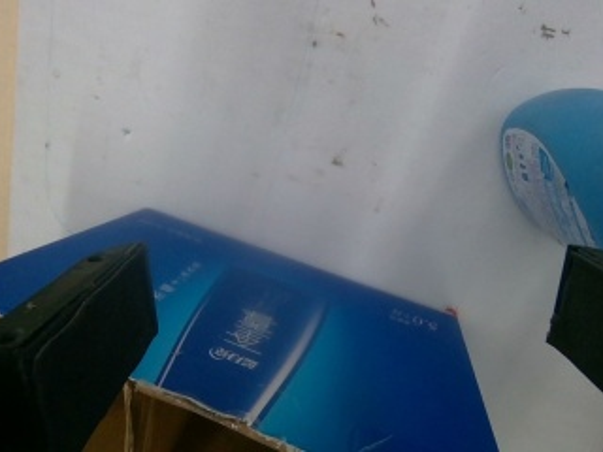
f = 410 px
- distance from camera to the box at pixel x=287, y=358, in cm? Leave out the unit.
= 19.1
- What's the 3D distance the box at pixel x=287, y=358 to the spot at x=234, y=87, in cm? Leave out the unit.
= 18.1
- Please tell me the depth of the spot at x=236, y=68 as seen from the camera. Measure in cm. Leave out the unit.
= 27.3
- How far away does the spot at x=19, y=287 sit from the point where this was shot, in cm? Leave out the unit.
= 18.3
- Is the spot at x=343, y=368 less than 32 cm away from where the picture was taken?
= yes
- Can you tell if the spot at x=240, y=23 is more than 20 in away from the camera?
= no
